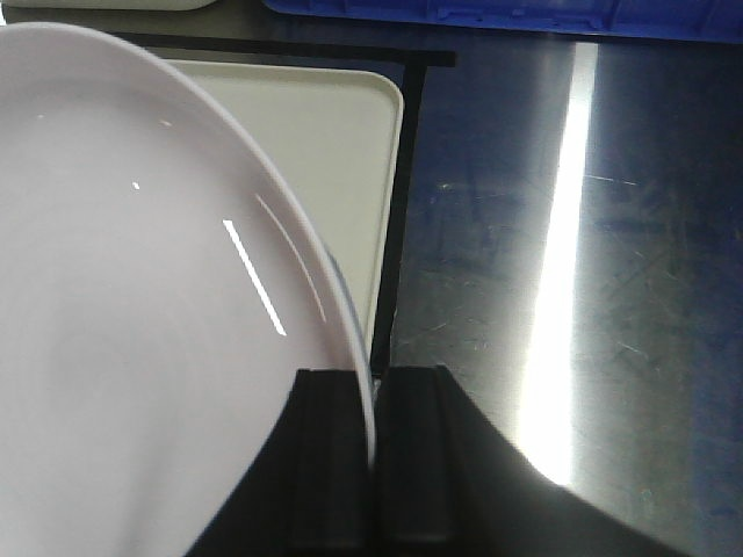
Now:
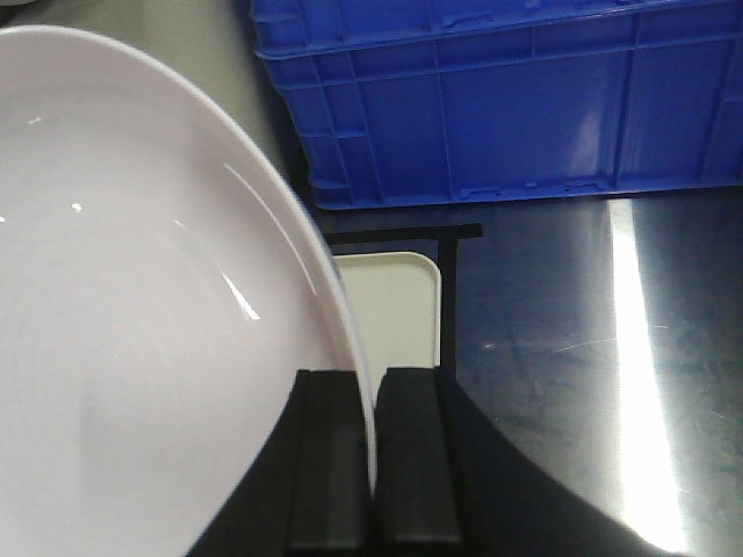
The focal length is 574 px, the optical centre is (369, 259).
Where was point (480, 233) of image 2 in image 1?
[452, 63]
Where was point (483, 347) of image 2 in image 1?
[439, 186]
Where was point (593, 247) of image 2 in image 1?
[574, 93]
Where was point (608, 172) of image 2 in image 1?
[605, 9]
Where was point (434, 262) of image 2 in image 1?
[399, 88]
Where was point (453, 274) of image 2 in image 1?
[416, 105]
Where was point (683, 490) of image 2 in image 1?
[623, 345]
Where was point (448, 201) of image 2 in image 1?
[422, 20]
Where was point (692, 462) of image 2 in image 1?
[637, 319]
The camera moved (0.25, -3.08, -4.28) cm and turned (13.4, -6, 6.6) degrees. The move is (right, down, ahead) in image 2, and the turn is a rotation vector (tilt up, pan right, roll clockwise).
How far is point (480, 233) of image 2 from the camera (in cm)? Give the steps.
Match in image 1: (452, 63)
Lens distortion: small
Without the rotation = (452, 63) rotated by (-13.4, 6, -6.6) degrees = (494, 191)
Shift in y = 191 - 233 = -42 px
Pixels from centre = 191 - 259 = -68 px
Depth = (focal length * move down - pixels from centre * move ahead) / shift = (574 * (-3.08) - (-68) * (-4.28)) / (-42) = (-1767.92 - 291.04) / (-42) = -2058.96 / (-42) = 49.0 cm
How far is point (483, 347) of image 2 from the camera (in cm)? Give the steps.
Match in image 1: (439, 186)
Lens distortion: small
Without the rotation = (439, 186) rotated by (-13.4, 6, -6.6) degrees = (500, 309)
Shift in y = 309 - 347 = -38 px
Pixels from centre = 309 - 259 = 50 px
Depth = (focal length * move down - pixels from centre * move ahead) / shift = (574 * (-3.08) - 50 * (-4.28)) / (-38) = (-1767.92 - (-214)) / (-38) = -1553.92 / (-38) = 40.9 cm
